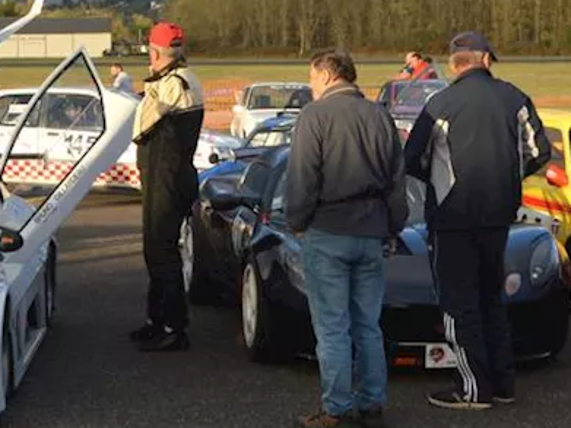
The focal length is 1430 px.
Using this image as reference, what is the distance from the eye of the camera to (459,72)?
7321 mm

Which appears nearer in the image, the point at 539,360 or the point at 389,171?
the point at 389,171

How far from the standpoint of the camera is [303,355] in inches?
314

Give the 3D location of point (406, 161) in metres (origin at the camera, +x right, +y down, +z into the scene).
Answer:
(0.58, -0.26, 7.17)

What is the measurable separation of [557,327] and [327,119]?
2.17 metres

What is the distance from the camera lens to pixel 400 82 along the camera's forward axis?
20.4 metres

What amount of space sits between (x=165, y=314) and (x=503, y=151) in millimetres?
2355

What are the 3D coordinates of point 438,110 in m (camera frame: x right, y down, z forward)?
(0.74, -0.51, 7.19)

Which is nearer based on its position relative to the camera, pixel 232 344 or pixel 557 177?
pixel 232 344

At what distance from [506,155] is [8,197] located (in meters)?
3.47

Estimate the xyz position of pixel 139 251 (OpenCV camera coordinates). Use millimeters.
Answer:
(-1310, 343, 12800)

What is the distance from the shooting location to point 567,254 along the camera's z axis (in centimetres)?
1008

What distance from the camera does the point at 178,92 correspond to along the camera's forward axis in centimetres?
814

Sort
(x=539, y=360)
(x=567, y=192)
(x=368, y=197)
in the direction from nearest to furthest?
(x=368, y=197) → (x=539, y=360) → (x=567, y=192)

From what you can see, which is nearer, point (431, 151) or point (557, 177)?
point (431, 151)

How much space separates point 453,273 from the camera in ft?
23.3

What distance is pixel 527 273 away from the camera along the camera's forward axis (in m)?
7.98

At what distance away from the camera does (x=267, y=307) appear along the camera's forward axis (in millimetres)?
7933

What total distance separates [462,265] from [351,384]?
3.03 ft

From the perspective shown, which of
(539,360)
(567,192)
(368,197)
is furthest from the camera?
(567,192)

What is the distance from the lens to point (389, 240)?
22.4ft

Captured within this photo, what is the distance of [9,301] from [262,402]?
4.51 feet

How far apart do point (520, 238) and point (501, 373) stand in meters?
1.20
